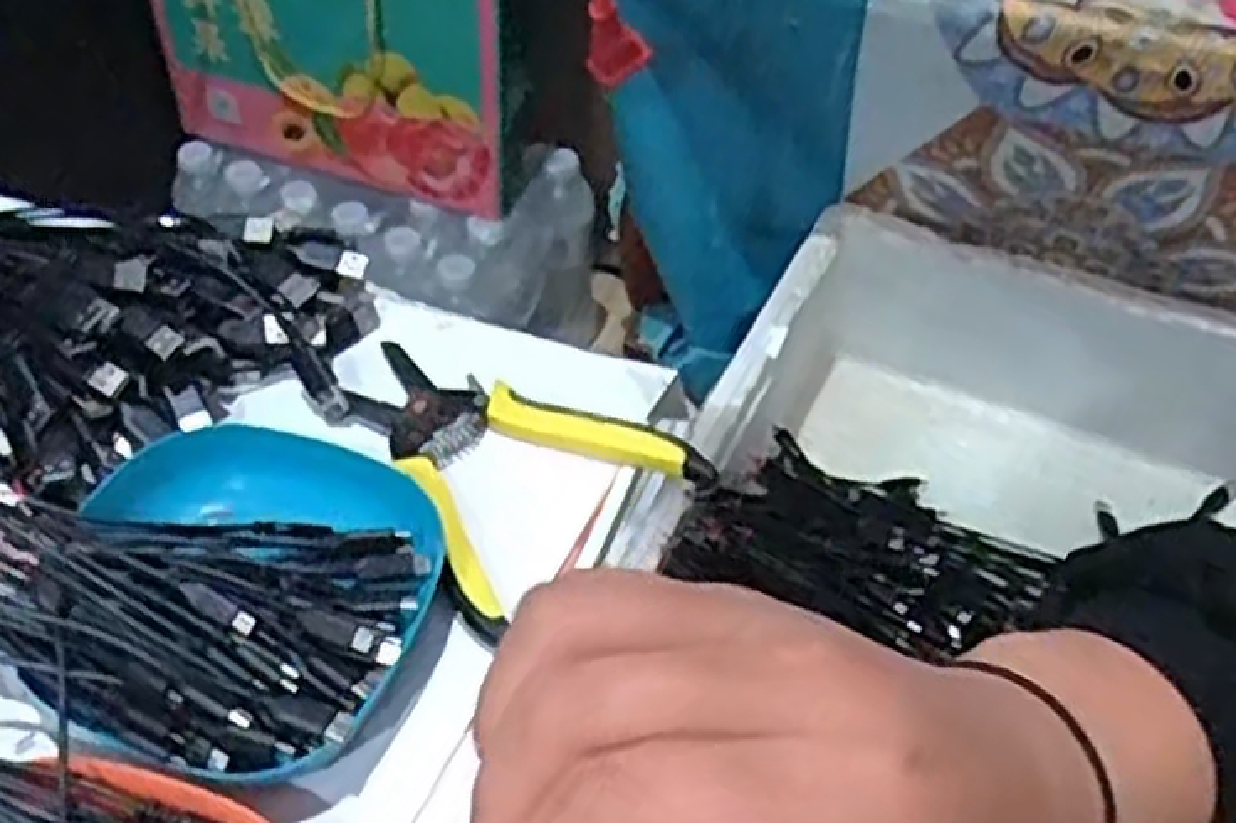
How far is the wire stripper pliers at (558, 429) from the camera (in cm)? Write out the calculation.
Edge pixels: (339, 387), (505, 619)
True span across the line of sight ≈ 11.9 cm
Span in pixels = √((505 - 339)² + (619 - 387)²) = 285 px
Focal length ≈ 1250 px
Distance from the camera = focal length · true span / span in pixels = 1250 · 11.9 / 285 = 52.2 cm
